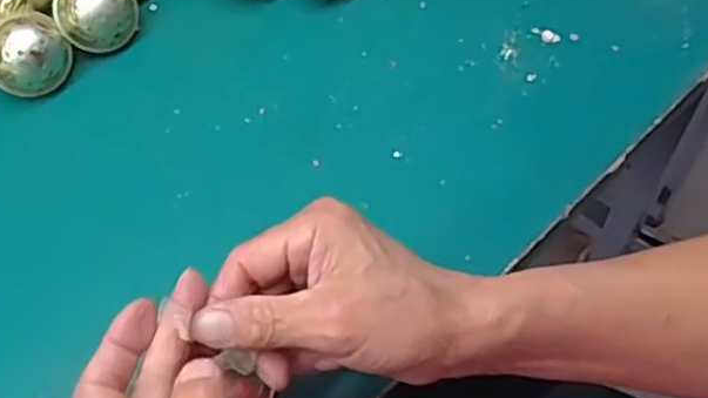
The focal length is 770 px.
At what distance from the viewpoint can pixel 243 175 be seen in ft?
1.77

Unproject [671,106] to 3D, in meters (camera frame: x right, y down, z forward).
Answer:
(0.224, -0.067, 0.559)

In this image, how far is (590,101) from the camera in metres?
0.56

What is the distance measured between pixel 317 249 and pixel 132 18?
33.3 centimetres

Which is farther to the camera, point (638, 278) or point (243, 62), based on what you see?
point (243, 62)

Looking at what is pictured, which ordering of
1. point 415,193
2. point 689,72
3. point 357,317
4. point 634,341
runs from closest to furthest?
point 357,317
point 634,341
point 415,193
point 689,72

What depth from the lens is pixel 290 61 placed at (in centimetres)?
58.9

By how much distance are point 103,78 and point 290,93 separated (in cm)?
15.1

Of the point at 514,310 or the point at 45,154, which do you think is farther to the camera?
the point at 45,154

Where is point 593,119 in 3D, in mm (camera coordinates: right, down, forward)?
(168, -57, 552)

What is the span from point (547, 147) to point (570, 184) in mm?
34

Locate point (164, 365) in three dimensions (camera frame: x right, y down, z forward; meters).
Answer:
(-0.084, 0.073, 0.338)

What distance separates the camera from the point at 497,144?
1.783 ft

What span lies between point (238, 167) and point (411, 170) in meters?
0.12

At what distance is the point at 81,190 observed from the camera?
21.62 inches

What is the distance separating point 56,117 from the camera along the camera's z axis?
574mm

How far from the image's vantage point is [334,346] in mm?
341

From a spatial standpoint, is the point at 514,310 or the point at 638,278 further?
the point at 638,278

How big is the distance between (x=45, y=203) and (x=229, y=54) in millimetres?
179

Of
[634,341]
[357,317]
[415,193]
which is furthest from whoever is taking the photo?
[415,193]

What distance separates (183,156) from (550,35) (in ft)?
0.95

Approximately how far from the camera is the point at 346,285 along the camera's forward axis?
1.139 feet

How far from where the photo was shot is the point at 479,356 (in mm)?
370
